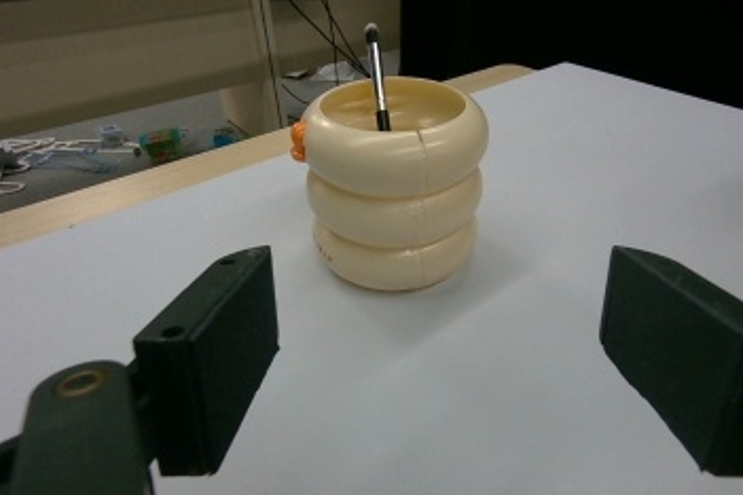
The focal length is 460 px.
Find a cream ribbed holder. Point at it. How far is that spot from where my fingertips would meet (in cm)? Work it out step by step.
Where the fingertips would meet: pixel (441, 272), depth ~ 11.4 cm
Cream ribbed holder: pixel (394, 182), depth ~ 21.9 cm
Forward = object depth - fingertip depth = 21.9 - 11.4 = 10.5 cm
Right of the fingertips ~ -1.3 cm
Down from the fingertips ~ -3.5 cm
Straight-line distance = sqrt(forward**2 + right**2 + down**2) = sqrt(10.5**2 + (-1.3)**2 + (-3.5)**2) = 11.1 cm
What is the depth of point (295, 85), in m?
2.376
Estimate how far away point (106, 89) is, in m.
1.320
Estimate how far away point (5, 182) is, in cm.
166.9
